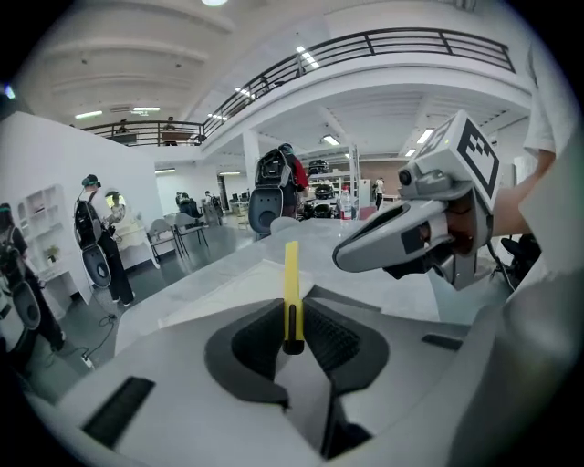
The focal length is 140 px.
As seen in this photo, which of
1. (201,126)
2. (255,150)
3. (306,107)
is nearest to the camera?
(306,107)

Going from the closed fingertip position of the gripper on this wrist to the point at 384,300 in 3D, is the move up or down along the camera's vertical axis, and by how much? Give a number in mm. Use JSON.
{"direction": "down", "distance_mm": 94}

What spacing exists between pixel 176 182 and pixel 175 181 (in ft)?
0.236

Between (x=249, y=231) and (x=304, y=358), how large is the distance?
3587 millimetres

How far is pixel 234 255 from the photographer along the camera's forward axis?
0.543 metres

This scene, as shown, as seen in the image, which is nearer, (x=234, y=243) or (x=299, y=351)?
(x=299, y=351)

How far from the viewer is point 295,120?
272.5 centimetres

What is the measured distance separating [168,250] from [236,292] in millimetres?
3194

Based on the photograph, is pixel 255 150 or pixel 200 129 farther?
pixel 200 129

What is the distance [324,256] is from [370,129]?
14.641 feet

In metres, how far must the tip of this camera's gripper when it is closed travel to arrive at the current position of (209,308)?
0.173

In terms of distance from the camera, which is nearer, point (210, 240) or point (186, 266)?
point (186, 266)

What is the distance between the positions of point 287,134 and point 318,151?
2.180 m

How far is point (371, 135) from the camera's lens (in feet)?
11.020

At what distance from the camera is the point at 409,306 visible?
0.218 m

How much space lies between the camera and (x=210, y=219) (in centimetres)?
468.8

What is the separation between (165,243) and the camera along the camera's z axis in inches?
87.62

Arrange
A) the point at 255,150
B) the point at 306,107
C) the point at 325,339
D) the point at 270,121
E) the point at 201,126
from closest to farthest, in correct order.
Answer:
the point at 325,339 → the point at 306,107 → the point at 270,121 → the point at 255,150 → the point at 201,126

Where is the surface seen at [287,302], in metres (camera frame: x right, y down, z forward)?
(-0.003, 0.057, 0.107)

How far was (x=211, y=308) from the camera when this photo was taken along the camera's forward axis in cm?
18.7

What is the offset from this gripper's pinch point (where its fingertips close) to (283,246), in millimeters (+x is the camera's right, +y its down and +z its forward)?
(-43, 5, 485)

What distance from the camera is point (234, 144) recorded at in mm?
3322

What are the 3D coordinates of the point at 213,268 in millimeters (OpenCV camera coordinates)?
(-285, 129, 454)

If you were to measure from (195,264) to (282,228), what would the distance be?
6.276ft

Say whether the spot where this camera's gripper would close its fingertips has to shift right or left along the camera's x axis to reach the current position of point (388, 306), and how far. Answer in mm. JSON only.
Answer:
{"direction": "right", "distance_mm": 196}

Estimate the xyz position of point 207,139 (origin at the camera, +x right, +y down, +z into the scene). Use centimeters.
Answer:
(-251.6, -284.3, 328.7)

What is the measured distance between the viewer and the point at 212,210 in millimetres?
4579
